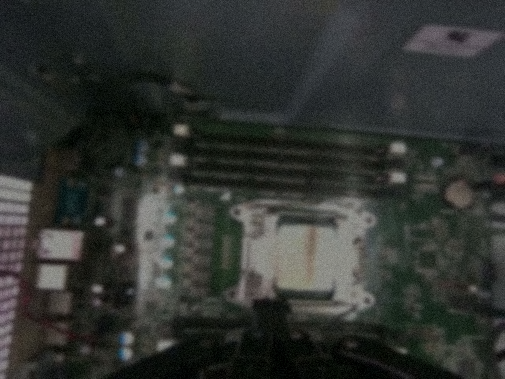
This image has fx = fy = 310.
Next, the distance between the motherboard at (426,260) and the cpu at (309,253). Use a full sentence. The estimated distance from the cpu at (309,253) to the motherboard at (426,260) is 0.090 m.
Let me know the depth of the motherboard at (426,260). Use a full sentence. Relative to the camera, the motherboard at (426,260) sits at a depth of 0.227 m.
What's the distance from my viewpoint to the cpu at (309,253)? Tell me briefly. The cpu at (309,253) is at a depth of 0.212 m.
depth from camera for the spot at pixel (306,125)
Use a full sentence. Relative to the camera, the spot at pixel (306,125) sits at a depth of 0.228 m.
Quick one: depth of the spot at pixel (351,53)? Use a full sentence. The z-distance from the camera to the spot at pixel (351,53) is 0.135 m.
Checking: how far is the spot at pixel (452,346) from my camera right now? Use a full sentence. From the lens, the spot at pixel (452,346) is about 0.222 m away.
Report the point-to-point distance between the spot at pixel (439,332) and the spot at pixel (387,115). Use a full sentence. The spot at pixel (387,115) lies at a distance from the spot at pixel (439,332) of about 0.159 m.
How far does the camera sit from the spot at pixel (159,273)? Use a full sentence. Along the camera's viewing axis, the spot at pixel (159,273) is 0.210 m out.
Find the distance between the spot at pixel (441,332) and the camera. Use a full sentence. Measured from the camera, the spot at pixel (441,332) is 0.222 m away.
